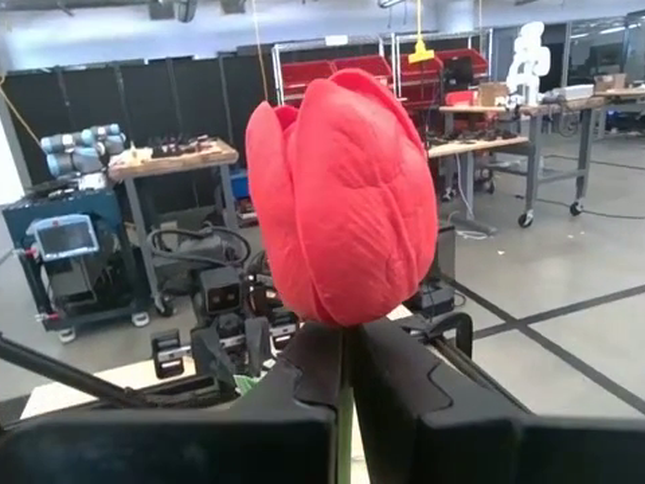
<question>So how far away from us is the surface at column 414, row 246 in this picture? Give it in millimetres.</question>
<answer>The surface at column 414, row 246 sits about 87 mm away.</answer>
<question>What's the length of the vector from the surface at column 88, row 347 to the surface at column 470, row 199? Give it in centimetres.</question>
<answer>333.2 cm</answer>
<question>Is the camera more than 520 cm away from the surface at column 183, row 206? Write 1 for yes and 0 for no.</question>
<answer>0</answer>
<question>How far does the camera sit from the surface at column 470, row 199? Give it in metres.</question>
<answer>Roughly 4.083 m from the viewpoint.</answer>
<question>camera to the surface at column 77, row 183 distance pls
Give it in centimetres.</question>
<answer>241.5 cm from the camera.</answer>
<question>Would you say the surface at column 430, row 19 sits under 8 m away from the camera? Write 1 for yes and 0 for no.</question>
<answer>1</answer>
